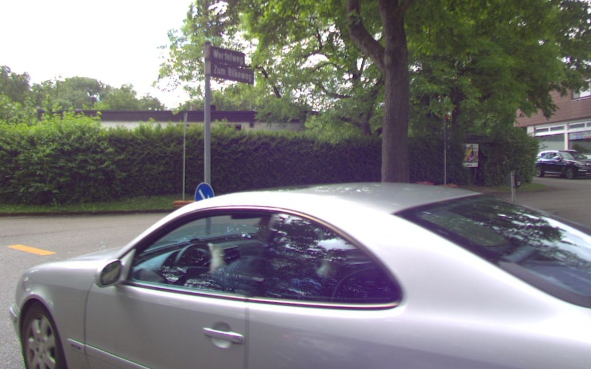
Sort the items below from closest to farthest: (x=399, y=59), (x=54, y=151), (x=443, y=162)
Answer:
(x=399, y=59), (x=54, y=151), (x=443, y=162)

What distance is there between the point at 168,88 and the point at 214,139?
10.3 m

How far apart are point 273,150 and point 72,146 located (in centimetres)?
692

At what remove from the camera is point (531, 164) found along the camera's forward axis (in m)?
23.9

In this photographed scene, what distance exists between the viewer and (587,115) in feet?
116

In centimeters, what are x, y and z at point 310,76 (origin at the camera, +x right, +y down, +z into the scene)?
(64, -469, 2238)

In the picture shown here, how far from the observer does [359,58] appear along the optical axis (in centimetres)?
1545

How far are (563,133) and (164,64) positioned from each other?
96.3 ft

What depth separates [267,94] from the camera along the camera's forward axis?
33.2 metres

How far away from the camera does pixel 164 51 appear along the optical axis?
25608 mm

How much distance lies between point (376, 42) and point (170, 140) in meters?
9.17

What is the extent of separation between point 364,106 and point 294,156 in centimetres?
555

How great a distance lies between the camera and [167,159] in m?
16.9

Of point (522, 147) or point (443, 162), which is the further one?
point (522, 147)

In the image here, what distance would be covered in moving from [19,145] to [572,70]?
2437 centimetres

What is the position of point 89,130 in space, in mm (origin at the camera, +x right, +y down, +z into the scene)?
(-6700, -1709, 16063)

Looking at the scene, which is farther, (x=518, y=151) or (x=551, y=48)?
(x=518, y=151)

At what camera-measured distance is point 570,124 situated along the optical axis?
1475 inches

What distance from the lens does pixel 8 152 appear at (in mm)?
15583

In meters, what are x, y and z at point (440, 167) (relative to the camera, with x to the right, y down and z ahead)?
(6.12, -0.72, 21.85)

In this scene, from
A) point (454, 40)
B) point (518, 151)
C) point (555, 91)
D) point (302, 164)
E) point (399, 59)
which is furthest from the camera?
point (555, 91)

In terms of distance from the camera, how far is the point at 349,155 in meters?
20.0
